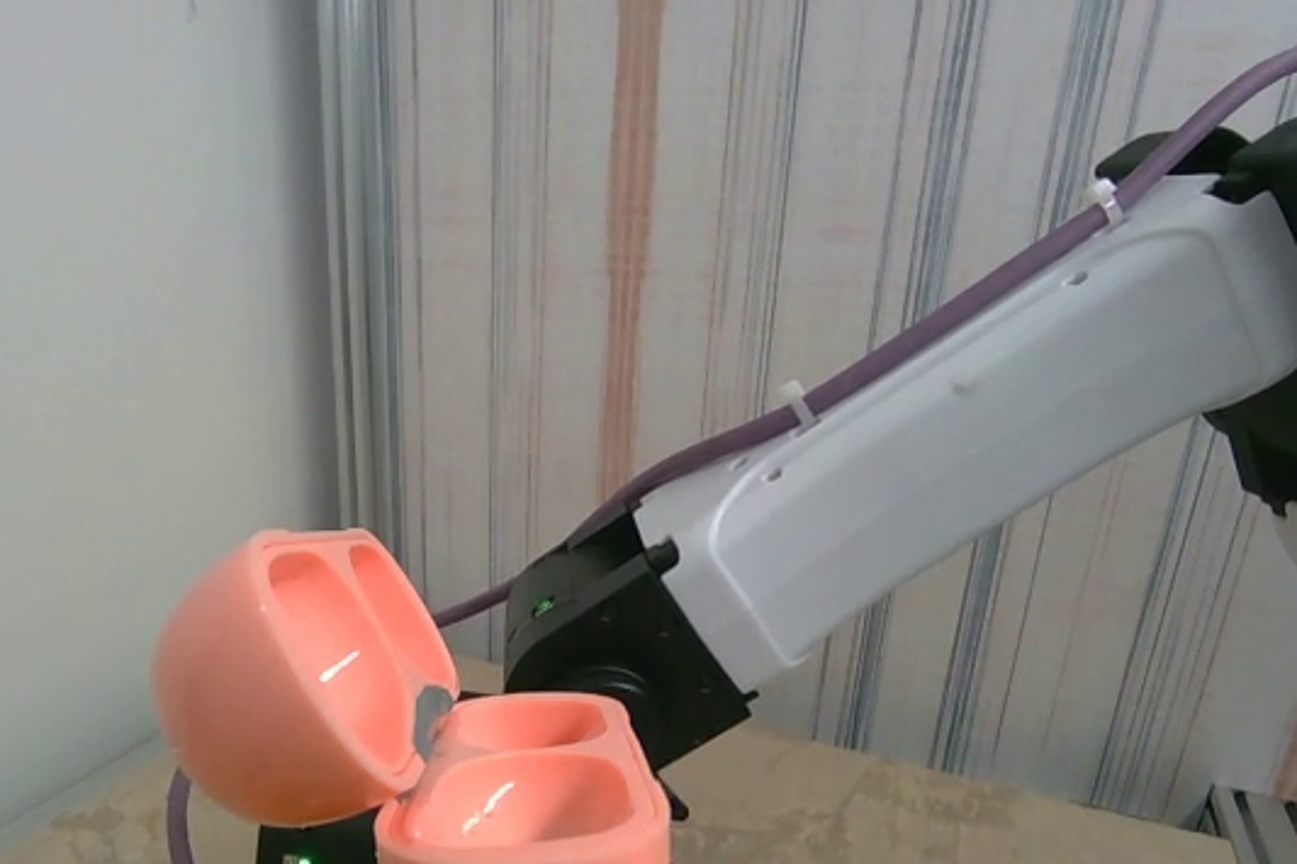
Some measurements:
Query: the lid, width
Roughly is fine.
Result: 2 cm
